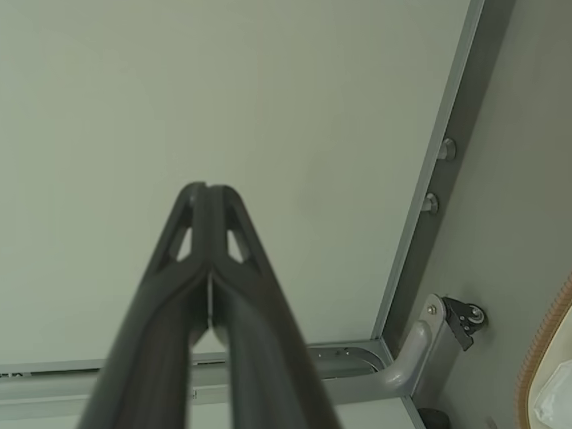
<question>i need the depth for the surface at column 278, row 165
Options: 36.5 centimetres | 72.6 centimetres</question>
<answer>72.6 centimetres</answer>
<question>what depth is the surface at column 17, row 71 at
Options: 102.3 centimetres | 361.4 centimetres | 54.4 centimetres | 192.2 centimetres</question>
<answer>54.4 centimetres</answer>
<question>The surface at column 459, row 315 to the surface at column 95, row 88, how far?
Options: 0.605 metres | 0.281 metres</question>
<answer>0.605 metres</answer>
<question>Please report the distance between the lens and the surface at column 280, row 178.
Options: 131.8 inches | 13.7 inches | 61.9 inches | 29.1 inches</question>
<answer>29.1 inches</answer>
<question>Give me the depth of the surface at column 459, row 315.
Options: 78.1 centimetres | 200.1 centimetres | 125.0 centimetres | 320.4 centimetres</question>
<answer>78.1 centimetres</answer>
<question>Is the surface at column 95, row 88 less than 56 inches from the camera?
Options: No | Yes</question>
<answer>Yes</answer>
